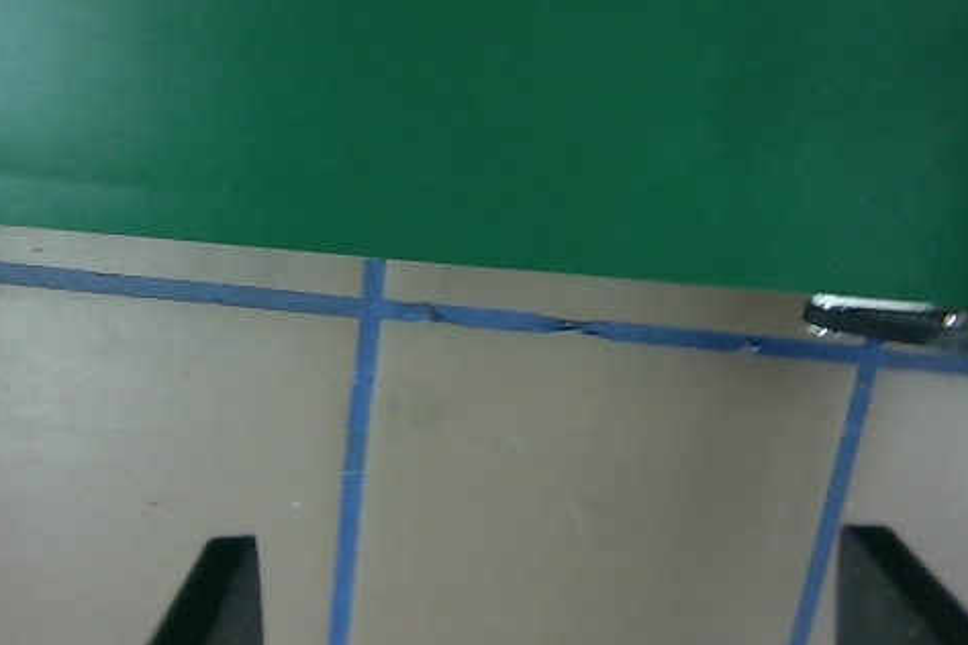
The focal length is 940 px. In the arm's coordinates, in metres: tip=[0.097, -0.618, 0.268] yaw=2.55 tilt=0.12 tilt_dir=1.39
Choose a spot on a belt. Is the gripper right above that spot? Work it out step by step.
Belt: at (468, 43)
Spot straight below the gripper: (479, 258)
Gap right in the image ≈ -0.003 m
Gap up in the image ≈ 0.080 m
Image right, in the arm's axes = (cos(yaw), sin(yaw)) = (cos(2.55), sin(2.55)) = (-0.830, 0.558)
Image up, in the arm's axes = (-sin(yaw), cos(yaw)) = (-0.558, -0.830)
Move = gap right × image right + gap up × image up = -0.003 × (-0.830, 0.558) + 0.080 × (-0.558, -0.830) = (-0.042, -0.068) m
New position = tip + move = (0.097, -0.618) + (-0.042, -0.068) = (0.055, -0.686) m
Distance to move = √((-0.042)² + (-0.068)²) = 0.080 m
Lined up (within 0.02 m)? 0.080 ≥ 0.02, so no
